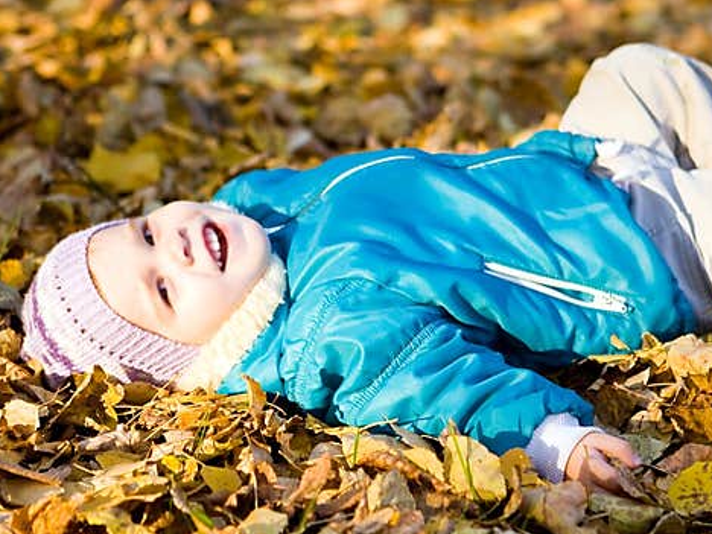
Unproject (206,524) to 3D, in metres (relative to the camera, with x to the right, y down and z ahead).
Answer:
(-0.25, 0.43, 2.31)

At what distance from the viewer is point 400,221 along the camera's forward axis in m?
3.01

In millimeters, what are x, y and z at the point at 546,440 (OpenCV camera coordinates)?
(358, 326, 2577)

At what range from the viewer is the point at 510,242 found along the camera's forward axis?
302 cm

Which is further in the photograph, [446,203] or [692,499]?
[446,203]

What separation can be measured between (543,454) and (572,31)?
291cm

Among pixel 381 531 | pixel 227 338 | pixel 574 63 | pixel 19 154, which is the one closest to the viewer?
pixel 381 531

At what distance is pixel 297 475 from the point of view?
102 inches

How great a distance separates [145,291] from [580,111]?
1262 millimetres

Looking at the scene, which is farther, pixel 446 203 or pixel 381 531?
pixel 446 203

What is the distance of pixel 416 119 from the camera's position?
14.3ft

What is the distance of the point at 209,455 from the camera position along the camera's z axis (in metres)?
2.64

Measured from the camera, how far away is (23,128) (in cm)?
426

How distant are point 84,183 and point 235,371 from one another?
3.91 feet

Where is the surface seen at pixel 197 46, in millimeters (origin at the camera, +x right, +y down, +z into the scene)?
(-552, -768, 4926)

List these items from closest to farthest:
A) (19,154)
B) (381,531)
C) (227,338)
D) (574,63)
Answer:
(381,531) < (227,338) < (19,154) < (574,63)

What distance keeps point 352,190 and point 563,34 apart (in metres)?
2.27

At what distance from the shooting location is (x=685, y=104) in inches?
138

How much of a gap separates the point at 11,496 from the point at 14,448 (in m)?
0.20

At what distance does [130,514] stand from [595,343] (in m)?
1.12

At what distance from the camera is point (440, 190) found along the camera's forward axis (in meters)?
3.08

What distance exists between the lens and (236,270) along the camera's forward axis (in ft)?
9.56

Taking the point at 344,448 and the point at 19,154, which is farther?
the point at 19,154
